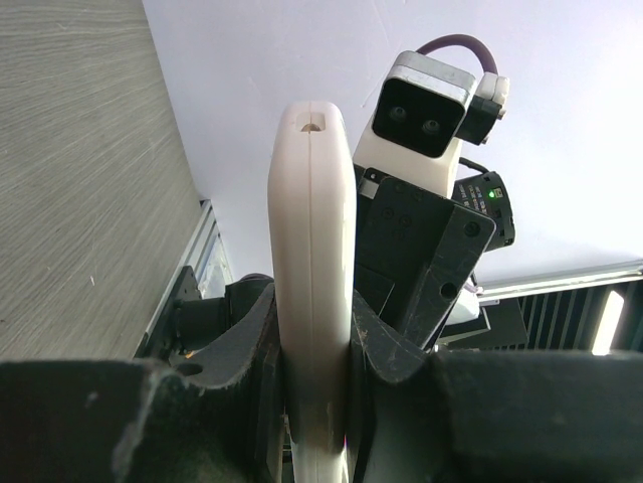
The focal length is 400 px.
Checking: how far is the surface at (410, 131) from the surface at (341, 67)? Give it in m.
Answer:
0.489
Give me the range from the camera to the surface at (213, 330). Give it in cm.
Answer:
46.7
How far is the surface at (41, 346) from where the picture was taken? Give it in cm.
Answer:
26.9
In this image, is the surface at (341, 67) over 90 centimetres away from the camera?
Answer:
No.
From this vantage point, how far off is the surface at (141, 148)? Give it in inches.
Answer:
18.7
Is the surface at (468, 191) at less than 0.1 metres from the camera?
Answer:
No.
